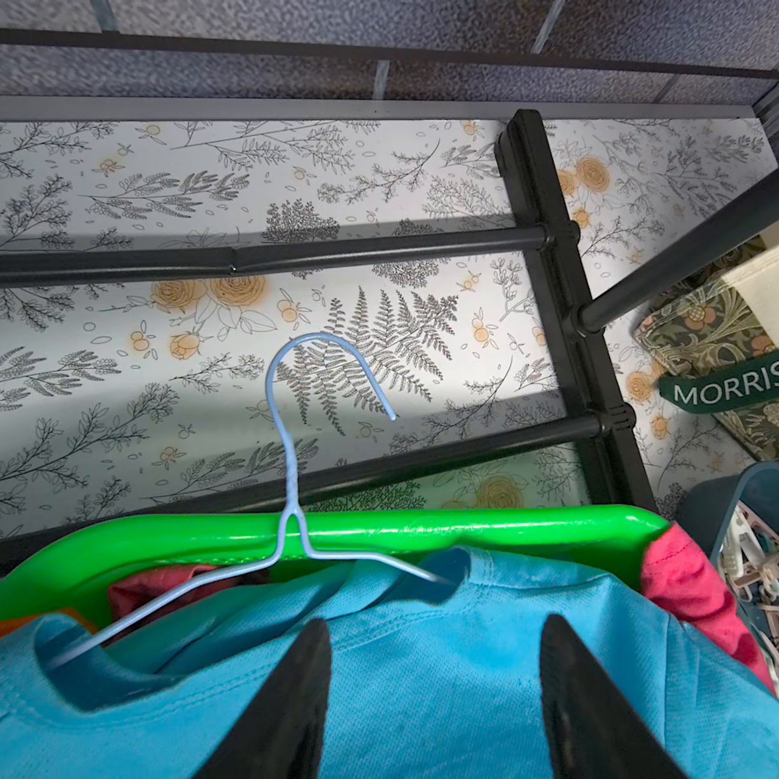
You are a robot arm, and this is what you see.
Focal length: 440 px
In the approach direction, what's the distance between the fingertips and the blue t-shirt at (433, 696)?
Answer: That'd be 0.064 metres.
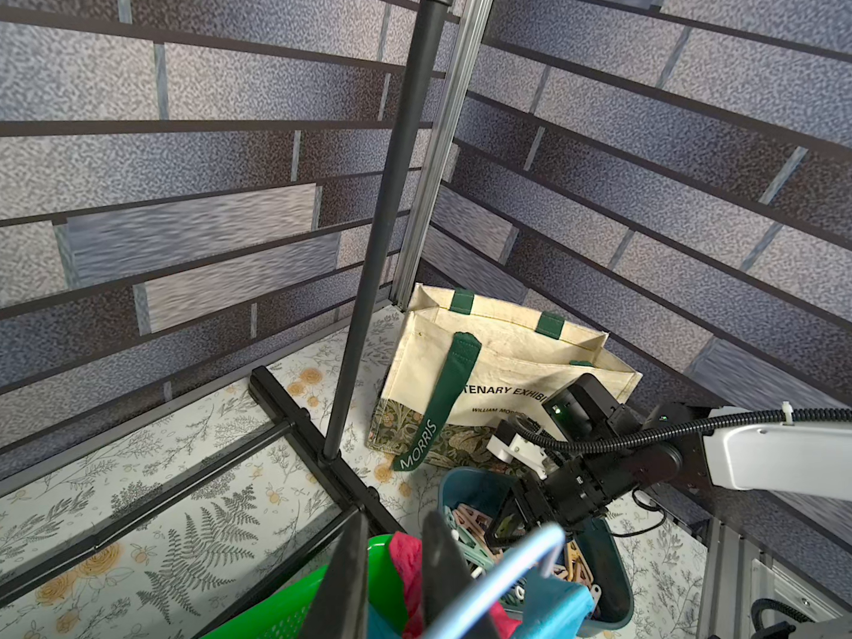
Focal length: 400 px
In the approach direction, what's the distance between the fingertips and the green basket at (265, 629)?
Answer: That'd be 0.138 metres.
